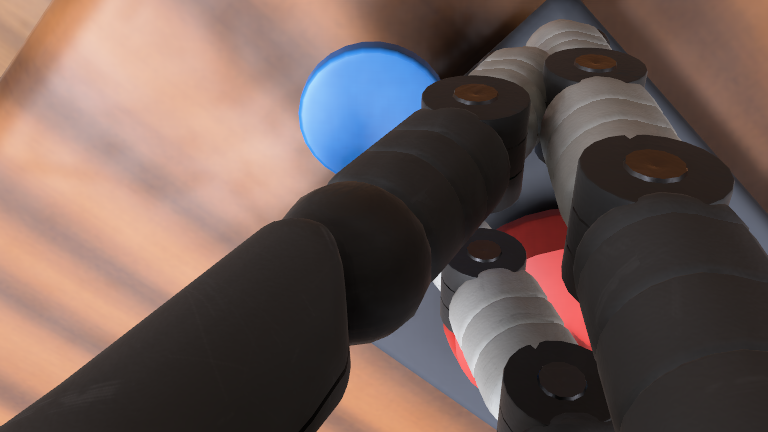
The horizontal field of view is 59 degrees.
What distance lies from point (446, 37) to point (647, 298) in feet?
0.38

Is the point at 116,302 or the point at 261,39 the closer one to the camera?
the point at 261,39

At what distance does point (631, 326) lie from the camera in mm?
63

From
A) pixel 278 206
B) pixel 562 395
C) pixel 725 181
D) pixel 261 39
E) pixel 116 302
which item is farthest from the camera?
pixel 116 302

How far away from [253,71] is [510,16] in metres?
0.07

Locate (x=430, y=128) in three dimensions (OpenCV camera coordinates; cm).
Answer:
(0.6, -1.2, 9.1)

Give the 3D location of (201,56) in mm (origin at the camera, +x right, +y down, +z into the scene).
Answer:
(-46, -40, 171)

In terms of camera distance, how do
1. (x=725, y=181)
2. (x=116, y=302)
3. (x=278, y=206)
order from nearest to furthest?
1. (x=725, y=181)
2. (x=278, y=206)
3. (x=116, y=302)

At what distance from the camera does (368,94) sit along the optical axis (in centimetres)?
13.9

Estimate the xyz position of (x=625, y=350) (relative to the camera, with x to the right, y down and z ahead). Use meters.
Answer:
(0.022, 0.012, 0.062)

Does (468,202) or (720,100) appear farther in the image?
(720,100)

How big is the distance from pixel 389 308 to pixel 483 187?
2.4 centimetres

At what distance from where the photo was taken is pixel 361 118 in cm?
14.2

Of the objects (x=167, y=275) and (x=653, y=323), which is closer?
(x=653, y=323)

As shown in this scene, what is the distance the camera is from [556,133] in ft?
0.32

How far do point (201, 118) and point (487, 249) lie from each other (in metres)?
0.09

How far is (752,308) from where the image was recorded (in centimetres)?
5.9

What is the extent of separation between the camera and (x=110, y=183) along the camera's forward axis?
193mm

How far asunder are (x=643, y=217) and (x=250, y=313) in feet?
0.14

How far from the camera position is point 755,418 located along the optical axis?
0.162 ft

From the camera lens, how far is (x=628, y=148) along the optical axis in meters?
0.08

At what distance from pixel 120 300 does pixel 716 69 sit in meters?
0.19

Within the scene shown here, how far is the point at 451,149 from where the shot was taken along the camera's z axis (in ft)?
0.28
